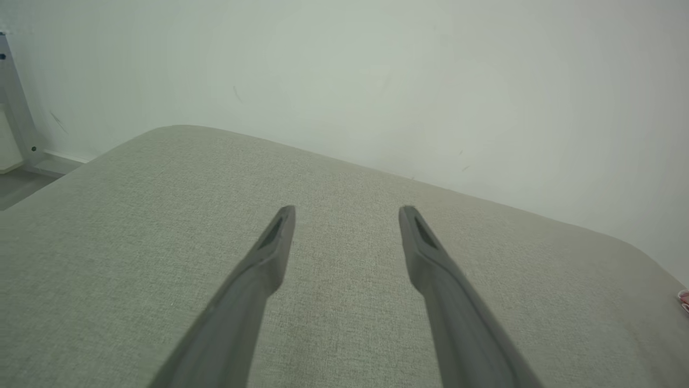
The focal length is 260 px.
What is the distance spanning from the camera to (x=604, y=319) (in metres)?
0.288

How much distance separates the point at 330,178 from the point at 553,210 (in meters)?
0.677

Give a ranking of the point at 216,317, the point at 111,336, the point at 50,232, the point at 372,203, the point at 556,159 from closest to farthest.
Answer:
the point at 216,317
the point at 111,336
the point at 50,232
the point at 372,203
the point at 556,159

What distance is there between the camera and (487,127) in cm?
59.8

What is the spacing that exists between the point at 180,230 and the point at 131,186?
97mm

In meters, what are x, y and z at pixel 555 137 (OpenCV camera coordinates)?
(0.502, -0.116, 0.602)

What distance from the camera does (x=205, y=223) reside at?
0.259 metres

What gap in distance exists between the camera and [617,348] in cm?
25.7

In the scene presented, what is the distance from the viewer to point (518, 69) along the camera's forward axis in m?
0.535

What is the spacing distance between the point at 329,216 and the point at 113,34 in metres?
0.630

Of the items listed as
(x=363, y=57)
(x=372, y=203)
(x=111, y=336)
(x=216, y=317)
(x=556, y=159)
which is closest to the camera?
(x=216, y=317)

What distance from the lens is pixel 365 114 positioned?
592 mm

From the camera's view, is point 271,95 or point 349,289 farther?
point 271,95

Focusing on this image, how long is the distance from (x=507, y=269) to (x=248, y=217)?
307mm

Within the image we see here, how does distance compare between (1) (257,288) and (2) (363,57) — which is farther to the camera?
(2) (363,57)

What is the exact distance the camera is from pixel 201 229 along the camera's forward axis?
0.252 m

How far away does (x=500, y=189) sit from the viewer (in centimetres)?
67.5

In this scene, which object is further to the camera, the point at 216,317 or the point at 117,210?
the point at 117,210

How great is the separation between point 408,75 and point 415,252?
546 millimetres

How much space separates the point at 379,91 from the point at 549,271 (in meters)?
0.437

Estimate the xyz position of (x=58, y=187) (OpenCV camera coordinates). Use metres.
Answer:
(-0.303, 0.001, 0.266)

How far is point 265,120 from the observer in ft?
1.992

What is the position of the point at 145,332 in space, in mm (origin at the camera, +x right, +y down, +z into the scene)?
(-135, 100, 173)
